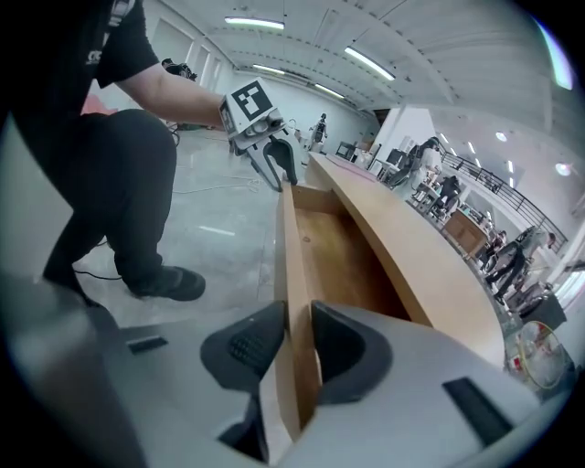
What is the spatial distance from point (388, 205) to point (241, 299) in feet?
1.889

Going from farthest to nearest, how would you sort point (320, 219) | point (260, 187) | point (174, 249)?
point (260, 187) > point (174, 249) > point (320, 219)

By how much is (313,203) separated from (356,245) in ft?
0.469

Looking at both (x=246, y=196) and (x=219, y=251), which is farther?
(x=246, y=196)

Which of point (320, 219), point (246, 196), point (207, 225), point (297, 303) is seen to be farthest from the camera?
point (246, 196)

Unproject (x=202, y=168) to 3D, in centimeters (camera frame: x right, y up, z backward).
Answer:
(-96.0, 63.0, -114.3)

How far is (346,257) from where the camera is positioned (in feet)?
0.814

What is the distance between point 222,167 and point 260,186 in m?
0.556

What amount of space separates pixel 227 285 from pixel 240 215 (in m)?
0.466

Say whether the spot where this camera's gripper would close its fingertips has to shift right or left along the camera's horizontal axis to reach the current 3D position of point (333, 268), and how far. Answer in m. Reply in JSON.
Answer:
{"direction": "right", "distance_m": 0.066}

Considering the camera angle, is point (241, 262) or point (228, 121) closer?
point (228, 121)

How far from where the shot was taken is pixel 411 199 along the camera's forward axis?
2.348 metres

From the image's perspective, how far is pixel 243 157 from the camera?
1.751m

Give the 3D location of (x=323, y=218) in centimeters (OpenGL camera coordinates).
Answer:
(6.4, 3.4, -34.2)

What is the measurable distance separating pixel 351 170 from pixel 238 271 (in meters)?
0.677

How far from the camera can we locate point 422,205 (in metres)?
2.123

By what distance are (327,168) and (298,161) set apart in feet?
0.581

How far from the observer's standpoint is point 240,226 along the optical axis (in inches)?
29.62

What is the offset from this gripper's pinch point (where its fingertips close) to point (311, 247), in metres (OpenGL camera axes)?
(0.031, 0.024, -0.140)

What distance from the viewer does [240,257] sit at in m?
0.604

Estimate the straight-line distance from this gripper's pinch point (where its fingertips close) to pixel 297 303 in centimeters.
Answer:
1.0

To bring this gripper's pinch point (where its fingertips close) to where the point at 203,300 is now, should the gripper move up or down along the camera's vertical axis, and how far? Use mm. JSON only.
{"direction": "down", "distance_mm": 197}

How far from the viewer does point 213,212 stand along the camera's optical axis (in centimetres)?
75.5

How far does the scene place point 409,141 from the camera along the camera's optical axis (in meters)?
3.453

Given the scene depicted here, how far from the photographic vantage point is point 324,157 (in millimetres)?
647

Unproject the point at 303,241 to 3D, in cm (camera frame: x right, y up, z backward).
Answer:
(0.9, -1.9, -25.1)

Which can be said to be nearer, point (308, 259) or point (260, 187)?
point (308, 259)
